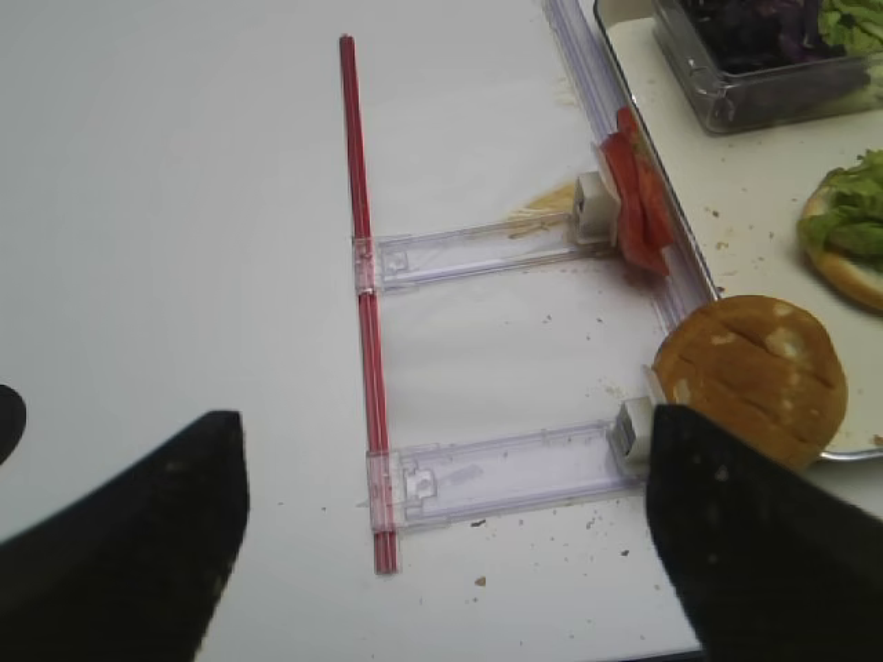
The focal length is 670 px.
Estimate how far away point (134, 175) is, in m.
0.47
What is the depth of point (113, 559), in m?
0.07
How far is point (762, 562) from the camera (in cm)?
8.1
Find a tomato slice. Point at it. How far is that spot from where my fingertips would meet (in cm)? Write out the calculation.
Where the fingertips would meet: at (448, 454), depth ≈ 12.1 cm
Tomato slice: at (639, 254), depth ≈ 36.0 cm
Ahead = object depth - fingertip depth = 36.0 - 12.1 = 23.9 cm
Right of the fingertips ≈ 10.3 cm
Down from the fingertips ≈ -5.1 cm
Distance = sqrt(ahead^2 + right^2 + down^2) = sqrt(23.9^2 + 10.3^2 + (-5.1)^2) = 26.5 cm
